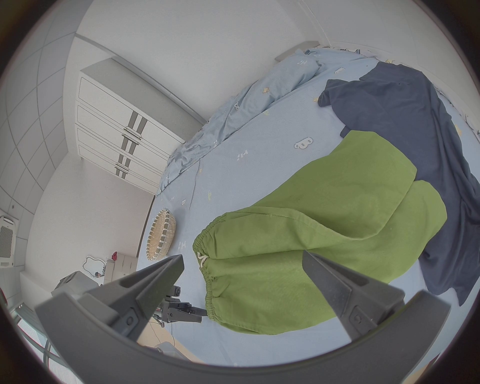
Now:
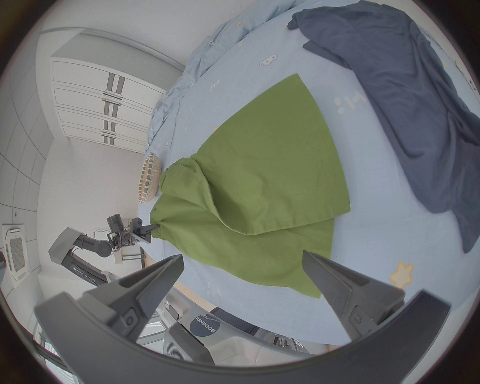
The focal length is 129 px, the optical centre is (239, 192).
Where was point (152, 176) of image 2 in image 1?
[167, 237]
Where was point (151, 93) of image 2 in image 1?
[170, 140]
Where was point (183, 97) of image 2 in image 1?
[204, 155]
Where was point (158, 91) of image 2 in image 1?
[177, 140]
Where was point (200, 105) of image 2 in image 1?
[226, 174]
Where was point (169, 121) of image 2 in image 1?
[187, 177]
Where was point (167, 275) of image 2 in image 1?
on the gripper
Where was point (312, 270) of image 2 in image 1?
on the gripper
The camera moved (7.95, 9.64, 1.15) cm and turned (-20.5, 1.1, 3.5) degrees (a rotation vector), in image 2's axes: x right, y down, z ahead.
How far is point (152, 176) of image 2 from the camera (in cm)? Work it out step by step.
Same point in image 1: (167, 237)
Lens distortion: too large to triangulate
Estimated depth ≈ 50.8 cm
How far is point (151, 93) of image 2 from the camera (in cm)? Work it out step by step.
Same point in image 1: (170, 140)
Lens distortion: too large to triangulate
Estimated depth ≈ 97.5 cm
